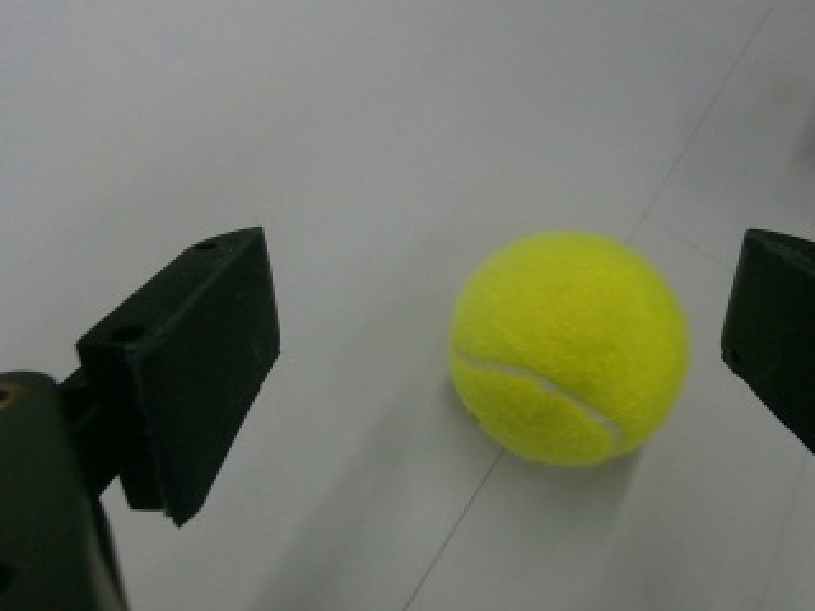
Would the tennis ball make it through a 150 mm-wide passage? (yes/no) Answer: yes
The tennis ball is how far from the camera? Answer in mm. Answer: 131 mm
